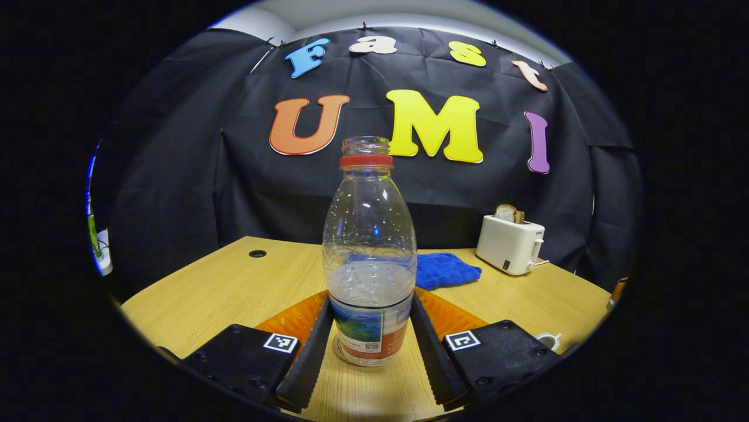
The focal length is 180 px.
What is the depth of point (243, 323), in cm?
17.0
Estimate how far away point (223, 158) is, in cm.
51.0
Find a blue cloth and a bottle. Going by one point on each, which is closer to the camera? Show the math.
Blue cloth: at (443, 271), depth ≈ 37.1 cm
Bottle: at (367, 233), depth ≈ 8.8 cm
Depths: 8.8 < 37.1
Answer: bottle
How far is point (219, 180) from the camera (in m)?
0.511
